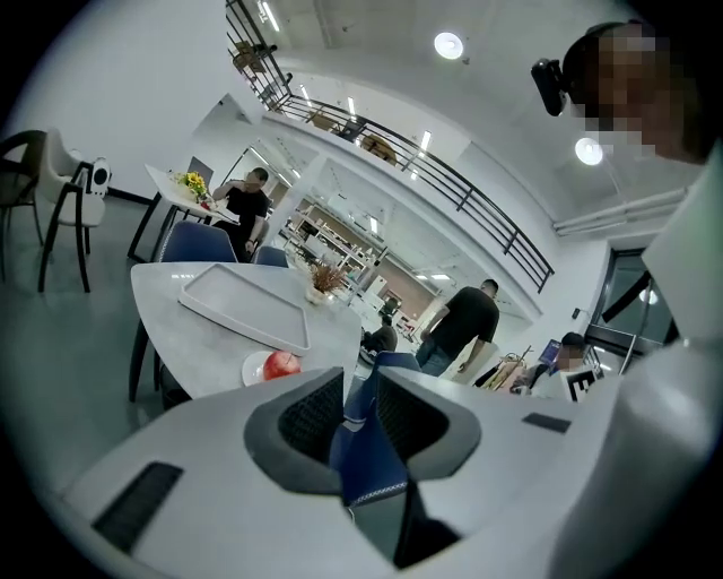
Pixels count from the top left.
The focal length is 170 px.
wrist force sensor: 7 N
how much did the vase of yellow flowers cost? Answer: I can't tell the price of the flowers from a photo.
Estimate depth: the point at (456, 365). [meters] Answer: 3.34 metres.
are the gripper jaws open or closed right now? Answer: The gripper jaws are open, with nothing held between them.
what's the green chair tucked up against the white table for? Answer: No green chair there, it's blue.
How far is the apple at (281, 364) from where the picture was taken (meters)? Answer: 0.31 metres.
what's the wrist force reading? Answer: The wrist force sensor reads 7 N.
